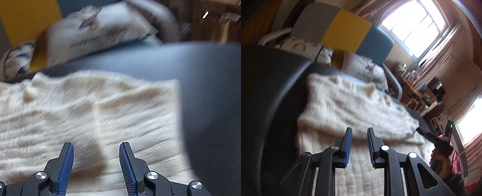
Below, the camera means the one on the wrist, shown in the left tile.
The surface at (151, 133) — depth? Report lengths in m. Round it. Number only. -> 0.14
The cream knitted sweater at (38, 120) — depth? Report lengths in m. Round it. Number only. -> 0.16
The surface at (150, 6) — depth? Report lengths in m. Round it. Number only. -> 0.55
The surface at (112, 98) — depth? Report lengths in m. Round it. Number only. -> 0.18
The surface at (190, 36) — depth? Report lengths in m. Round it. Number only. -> 0.92
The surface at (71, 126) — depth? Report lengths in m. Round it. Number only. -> 0.15
